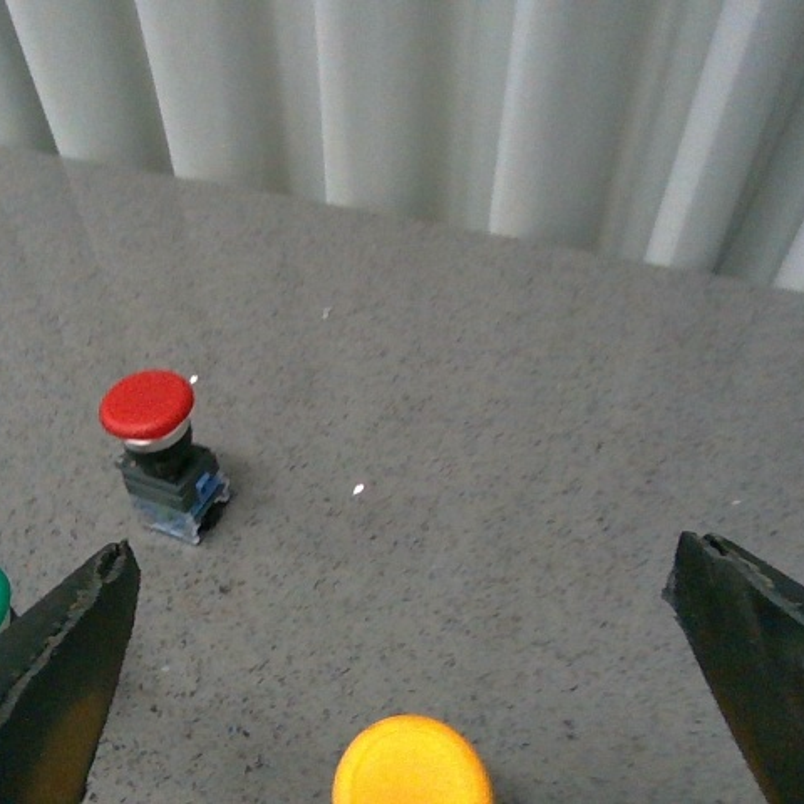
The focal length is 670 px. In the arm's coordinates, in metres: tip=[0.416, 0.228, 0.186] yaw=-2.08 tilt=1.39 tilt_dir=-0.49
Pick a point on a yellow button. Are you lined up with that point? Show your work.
Yellow button: pixel (406, 761)
Going straight down, the gripper lands at: (392, 786)
Gap right in the image ≈ 0.004 m
Gap up in the image ≈ 0.006 m
Image right, in the arm's axes = (cos(yaw), sin(yaw)) = (cos(-2.08), sin(-2.08)) = (-0.487, -0.873)
Image up, in the arm's axes = (-sin(yaw), cos(yaw)) = (0.873, -0.487)
Move = gap right × image right + gap up × image up = 0.004 × (-0.487, -0.873) + 0.006 × (0.873, -0.487) = (0.003, -0.006) m
Goal = tip + move = (0.416, 0.228) + (0.003, -0.006) = (0.419, 0.222) m
Distance to move = √(0.003² + (-0.006)²) = 0.007 m
Lined up (within 0.02 m)? 0.007 < 0.02, so yes
